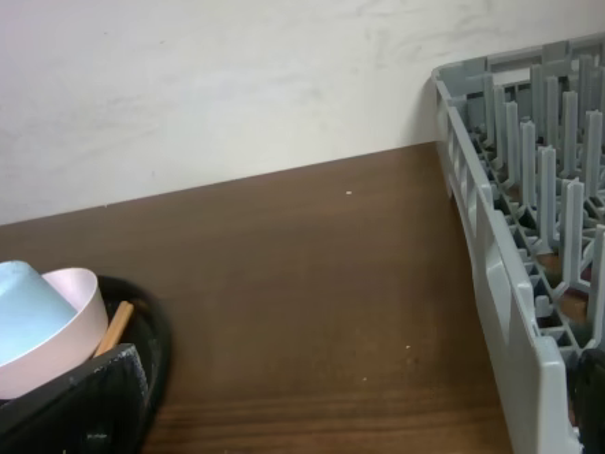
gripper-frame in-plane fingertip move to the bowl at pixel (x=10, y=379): 24.6 cm left, 17.3 cm down.
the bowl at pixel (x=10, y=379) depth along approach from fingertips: 16.1 cm.
